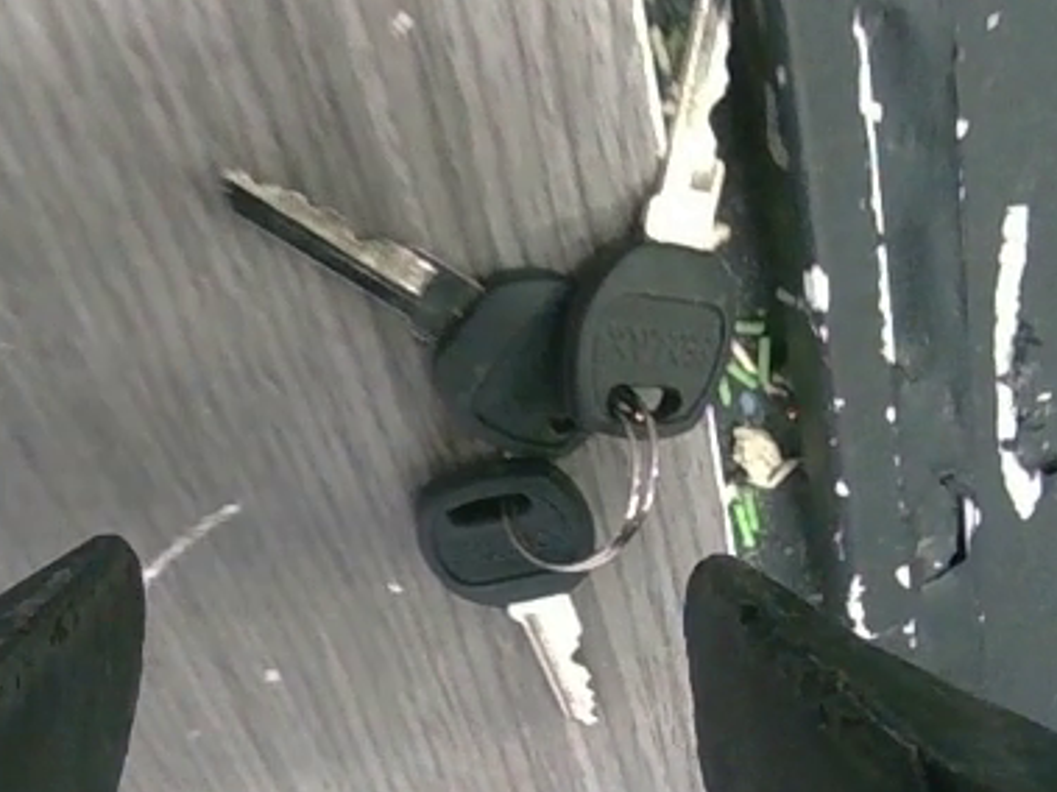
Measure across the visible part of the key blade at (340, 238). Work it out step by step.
Real size ≈ 3.0 cm
Opposite edges: (241, 173), (458, 316)
Size in the image = √((458 - 241)² + (316 - 173)²) = 260 px
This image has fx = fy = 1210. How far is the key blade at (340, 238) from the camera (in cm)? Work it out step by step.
Depth = focal length · real size / size in the image = 1210 · 3.0 / 260 = 14.0 cm
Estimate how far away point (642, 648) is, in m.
0.179
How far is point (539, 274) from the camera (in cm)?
14.0
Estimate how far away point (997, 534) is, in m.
0.173
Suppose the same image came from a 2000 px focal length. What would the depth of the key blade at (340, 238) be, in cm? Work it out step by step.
Depth = focal length · real size / size in the image = 2000 · 3.0 / 260 = 23.1 cm
